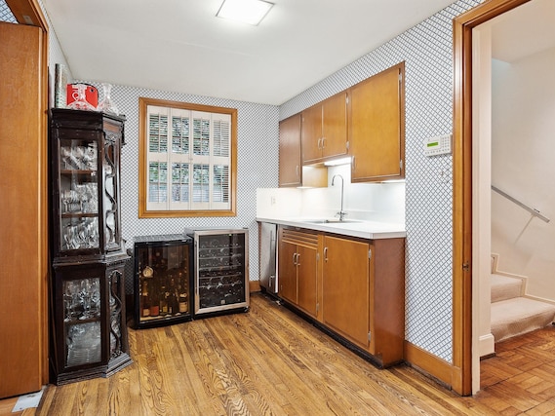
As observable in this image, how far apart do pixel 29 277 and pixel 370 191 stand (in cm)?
283

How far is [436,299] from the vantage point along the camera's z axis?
224 centimetres

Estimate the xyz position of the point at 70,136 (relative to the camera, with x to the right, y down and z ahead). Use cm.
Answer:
(-138, -47, 226)

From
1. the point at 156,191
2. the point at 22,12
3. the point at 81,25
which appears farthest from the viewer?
the point at 156,191

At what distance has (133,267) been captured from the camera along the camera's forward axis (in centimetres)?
349

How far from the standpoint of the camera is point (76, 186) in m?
2.36

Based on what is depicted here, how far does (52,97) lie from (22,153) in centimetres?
52

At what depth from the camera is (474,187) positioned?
2.06m

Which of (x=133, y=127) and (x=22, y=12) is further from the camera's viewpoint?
(x=133, y=127)

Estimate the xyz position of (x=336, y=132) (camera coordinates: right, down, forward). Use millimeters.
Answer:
(551, -717, 3232)

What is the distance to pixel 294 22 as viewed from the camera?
235cm

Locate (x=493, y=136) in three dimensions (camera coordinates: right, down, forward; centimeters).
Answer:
(229, -76, 366)

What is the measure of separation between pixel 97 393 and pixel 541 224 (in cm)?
389

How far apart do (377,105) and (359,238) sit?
3.52 ft

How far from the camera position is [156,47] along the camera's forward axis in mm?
2728

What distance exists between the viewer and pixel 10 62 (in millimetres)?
2024

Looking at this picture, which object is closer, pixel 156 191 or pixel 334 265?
pixel 334 265

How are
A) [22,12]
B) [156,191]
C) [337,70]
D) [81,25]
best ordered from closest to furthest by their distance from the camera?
1. [22,12]
2. [81,25]
3. [337,70]
4. [156,191]

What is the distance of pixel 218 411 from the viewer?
1.90m

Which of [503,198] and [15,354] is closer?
[15,354]

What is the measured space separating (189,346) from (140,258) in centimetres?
97

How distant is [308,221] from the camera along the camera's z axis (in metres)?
3.46

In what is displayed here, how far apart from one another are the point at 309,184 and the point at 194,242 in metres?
1.45
